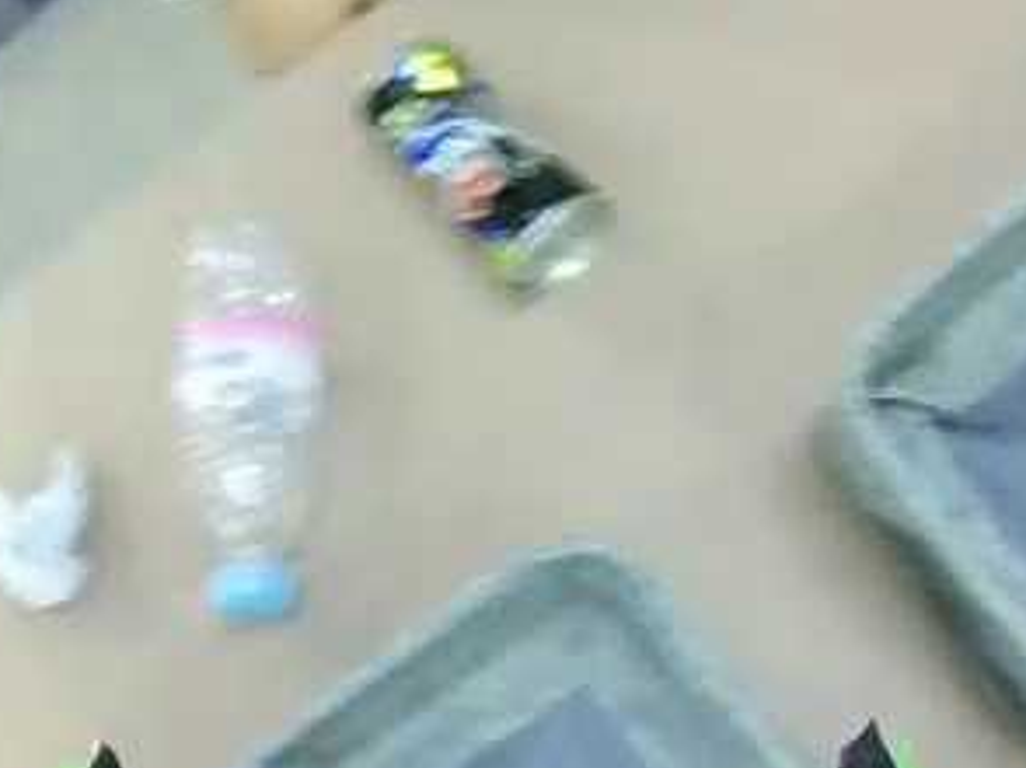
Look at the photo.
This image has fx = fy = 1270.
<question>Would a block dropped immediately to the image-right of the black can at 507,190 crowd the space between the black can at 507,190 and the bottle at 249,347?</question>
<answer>no</answer>
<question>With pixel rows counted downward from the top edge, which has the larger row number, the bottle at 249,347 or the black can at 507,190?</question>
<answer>the bottle</answer>
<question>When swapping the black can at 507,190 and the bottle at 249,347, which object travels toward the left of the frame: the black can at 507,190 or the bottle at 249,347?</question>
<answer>the black can</answer>
